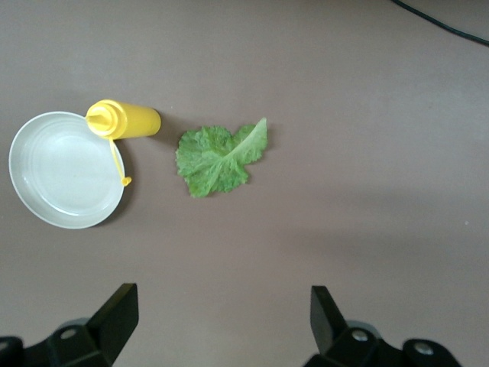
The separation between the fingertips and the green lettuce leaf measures 33.0 cm.
